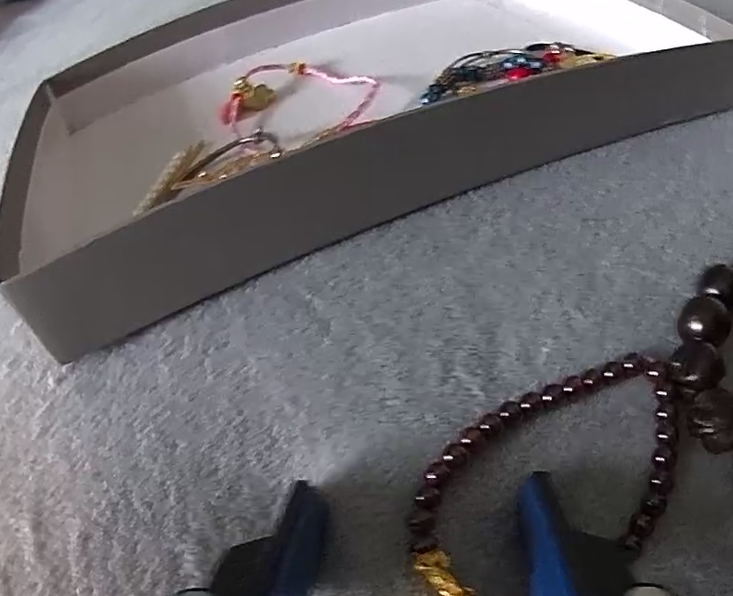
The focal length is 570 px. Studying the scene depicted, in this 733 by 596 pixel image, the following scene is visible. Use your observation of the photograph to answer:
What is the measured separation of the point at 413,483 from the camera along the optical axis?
0.116 metres

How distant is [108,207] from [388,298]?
13.0cm

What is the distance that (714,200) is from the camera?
166 millimetres

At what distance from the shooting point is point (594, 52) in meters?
0.246

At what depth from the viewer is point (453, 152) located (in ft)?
0.546

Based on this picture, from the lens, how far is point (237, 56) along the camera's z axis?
29.4 centimetres

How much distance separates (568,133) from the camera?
180mm

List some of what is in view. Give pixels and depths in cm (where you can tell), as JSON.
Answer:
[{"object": "pink cord bracelet", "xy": [312, 90]}, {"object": "gold charm", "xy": [451, 592], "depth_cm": 9.5}, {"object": "shallow grey box", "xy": [331, 206], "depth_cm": 16.1}, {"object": "thin dark-red bead bracelet", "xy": [517, 406]}, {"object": "grey blanket", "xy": [145, 448], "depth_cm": 13.2}]

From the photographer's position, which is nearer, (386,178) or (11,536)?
(11,536)

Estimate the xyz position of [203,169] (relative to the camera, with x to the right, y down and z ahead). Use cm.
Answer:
(-6.5, -5.1, 21.7)

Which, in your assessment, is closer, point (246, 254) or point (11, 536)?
point (11, 536)

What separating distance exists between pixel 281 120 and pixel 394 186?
94 mm

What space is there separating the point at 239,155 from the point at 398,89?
0.075 metres

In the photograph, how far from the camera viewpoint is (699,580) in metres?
0.088

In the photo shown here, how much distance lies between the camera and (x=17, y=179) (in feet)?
0.600

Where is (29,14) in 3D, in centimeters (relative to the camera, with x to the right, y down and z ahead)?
(-48.4, -41.0, 63.7)

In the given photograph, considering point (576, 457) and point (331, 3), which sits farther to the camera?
point (331, 3)

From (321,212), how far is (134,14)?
0.437 metres
